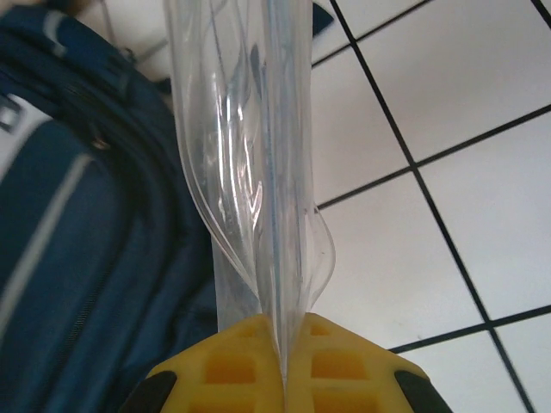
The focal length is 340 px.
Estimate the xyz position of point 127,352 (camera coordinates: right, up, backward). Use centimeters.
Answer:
(-8.8, -8.5, -20.2)

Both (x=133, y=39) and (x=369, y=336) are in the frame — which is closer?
(x=369, y=336)

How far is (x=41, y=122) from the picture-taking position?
0.266 m

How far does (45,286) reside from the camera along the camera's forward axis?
8.46 inches

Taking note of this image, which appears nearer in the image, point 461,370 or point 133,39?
point 461,370

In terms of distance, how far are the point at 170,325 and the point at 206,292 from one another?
29mm

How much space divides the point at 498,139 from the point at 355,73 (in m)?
0.100

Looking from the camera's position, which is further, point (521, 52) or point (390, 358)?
point (521, 52)

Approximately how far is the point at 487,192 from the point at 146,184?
8.05 inches

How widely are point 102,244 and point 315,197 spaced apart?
13.8 cm

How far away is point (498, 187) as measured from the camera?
0.194 meters

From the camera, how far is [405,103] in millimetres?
220

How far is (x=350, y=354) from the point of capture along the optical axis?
0.227 ft

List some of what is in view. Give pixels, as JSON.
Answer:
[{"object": "flat clear pouch", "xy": [259, 147]}]

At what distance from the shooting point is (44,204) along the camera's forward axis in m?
0.240

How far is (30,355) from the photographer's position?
0.210m

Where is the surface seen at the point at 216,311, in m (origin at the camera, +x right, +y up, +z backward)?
(-0.037, -0.064, -0.215)

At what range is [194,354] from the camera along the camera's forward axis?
69mm
